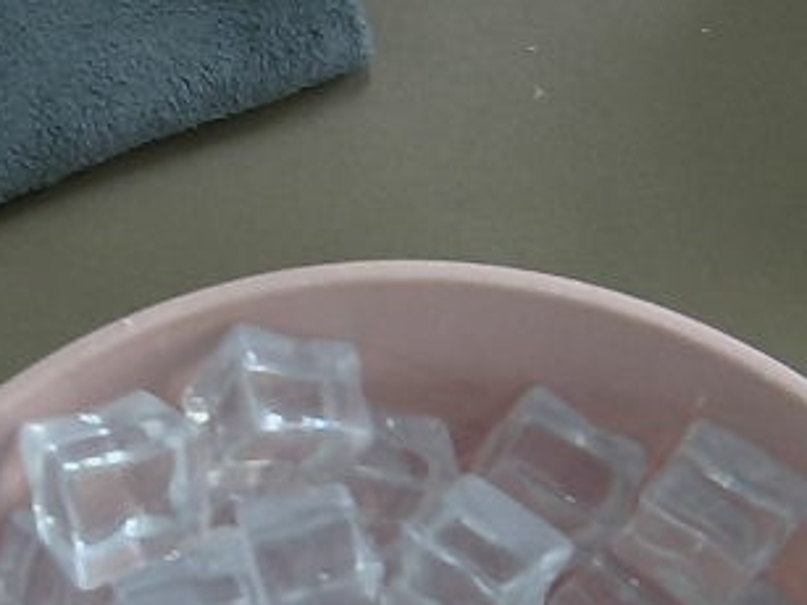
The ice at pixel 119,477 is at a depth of 7.6 inches.
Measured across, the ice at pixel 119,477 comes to 1.1 inches.
